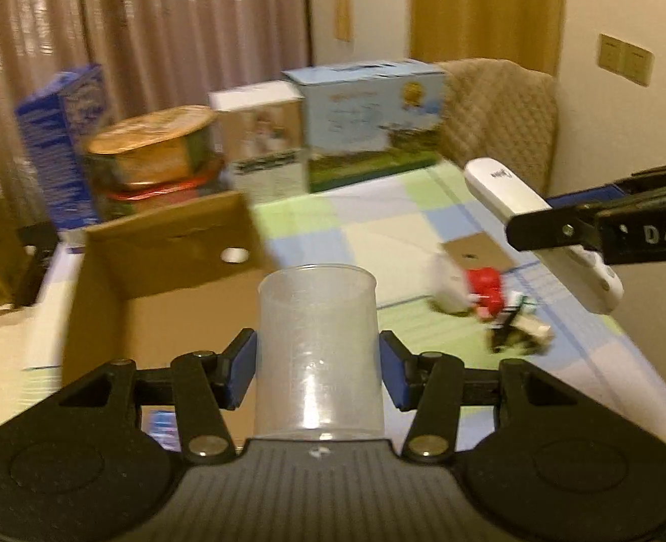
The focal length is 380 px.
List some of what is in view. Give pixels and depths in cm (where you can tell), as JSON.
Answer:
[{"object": "clear plastic cup", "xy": [319, 330]}, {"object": "checked cloth", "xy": [378, 214], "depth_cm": 61.4}, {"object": "round tin", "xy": [157, 148], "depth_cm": 47.8}, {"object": "open cardboard box", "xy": [166, 290], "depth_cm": 48.6}, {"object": "remote", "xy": [511, 192], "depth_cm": 18.2}, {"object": "small brown card", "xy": [476, 252], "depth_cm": 52.9}]

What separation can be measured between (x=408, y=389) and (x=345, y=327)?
0.140 feet

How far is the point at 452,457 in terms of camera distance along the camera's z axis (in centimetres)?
6.0

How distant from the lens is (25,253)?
1.038 m

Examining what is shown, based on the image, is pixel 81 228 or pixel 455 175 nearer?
pixel 81 228

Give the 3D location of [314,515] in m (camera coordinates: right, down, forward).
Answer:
(-0.002, 0.036, 0.047)

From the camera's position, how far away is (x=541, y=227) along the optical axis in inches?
5.78

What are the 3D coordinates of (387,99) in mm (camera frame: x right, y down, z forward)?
(95, -292, 595)

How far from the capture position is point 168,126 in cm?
49.6

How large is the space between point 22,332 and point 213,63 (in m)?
1.186

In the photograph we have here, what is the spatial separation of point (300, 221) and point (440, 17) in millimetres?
549

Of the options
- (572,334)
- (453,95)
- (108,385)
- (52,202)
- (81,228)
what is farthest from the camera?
(453,95)

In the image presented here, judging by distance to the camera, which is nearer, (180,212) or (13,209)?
(180,212)

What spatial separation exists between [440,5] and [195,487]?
0.880m

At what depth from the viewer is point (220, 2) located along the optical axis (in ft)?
3.682

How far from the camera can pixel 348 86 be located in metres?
0.554

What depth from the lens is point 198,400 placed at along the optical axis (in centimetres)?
7.7

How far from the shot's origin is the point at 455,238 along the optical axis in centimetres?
56.3
